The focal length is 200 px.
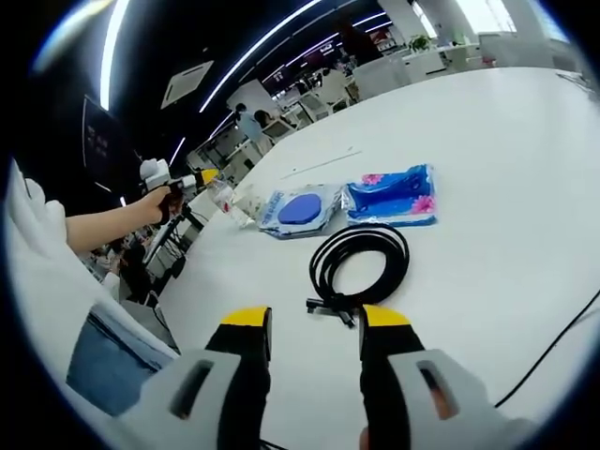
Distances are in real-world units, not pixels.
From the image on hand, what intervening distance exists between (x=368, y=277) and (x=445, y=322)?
0.334 feet

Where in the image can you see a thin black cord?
(551, 346)

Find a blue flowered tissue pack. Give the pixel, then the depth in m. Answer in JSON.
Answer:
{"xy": [394, 198], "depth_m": 0.255}

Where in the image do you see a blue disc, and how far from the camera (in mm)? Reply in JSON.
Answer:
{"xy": [300, 209], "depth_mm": 379}

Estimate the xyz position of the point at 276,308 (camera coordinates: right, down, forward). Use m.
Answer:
(-0.047, 0.123, 0.248)

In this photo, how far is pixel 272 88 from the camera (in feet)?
10.378

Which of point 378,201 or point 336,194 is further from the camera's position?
point 336,194

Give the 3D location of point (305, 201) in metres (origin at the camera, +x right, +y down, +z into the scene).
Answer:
(-0.010, -0.036, 0.391)

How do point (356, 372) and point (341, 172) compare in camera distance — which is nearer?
point (356, 372)

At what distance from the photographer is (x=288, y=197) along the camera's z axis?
44.7 cm

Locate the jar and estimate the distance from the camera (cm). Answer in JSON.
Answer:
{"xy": [221, 198], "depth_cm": 45.8}

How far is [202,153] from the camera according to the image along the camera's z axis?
15.505ft

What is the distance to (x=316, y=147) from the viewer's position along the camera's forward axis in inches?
25.94

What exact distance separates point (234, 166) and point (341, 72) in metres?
3.451

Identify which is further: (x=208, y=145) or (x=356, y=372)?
(x=208, y=145)

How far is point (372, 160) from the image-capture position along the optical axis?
1.245 ft

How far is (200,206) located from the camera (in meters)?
2.038

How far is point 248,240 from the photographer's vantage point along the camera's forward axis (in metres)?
0.444

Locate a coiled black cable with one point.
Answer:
(361, 264)

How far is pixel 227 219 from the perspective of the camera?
678 millimetres

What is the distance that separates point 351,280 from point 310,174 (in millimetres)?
347

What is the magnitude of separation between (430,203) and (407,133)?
0.822 ft
